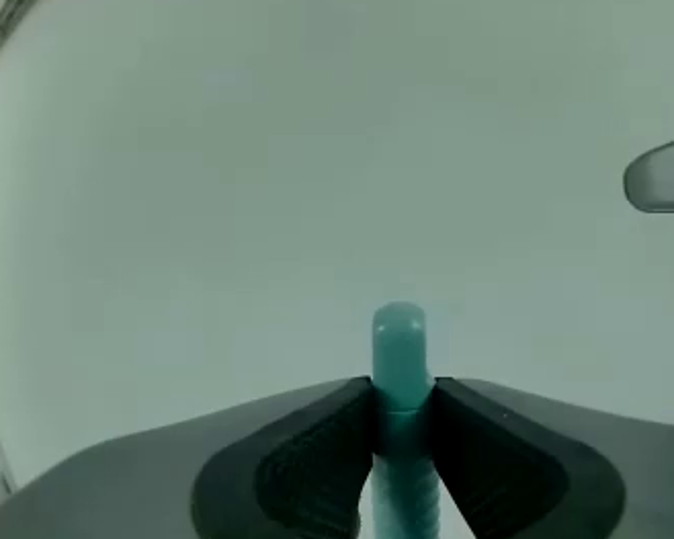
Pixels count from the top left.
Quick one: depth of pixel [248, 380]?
About 13.0 inches.
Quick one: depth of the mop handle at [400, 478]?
About 3.9 inches.
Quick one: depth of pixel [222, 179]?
About 13.4 inches.
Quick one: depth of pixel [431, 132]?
About 9.8 inches.
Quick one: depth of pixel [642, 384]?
About 7.2 inches.
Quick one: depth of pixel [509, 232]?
About 8.9 inches.
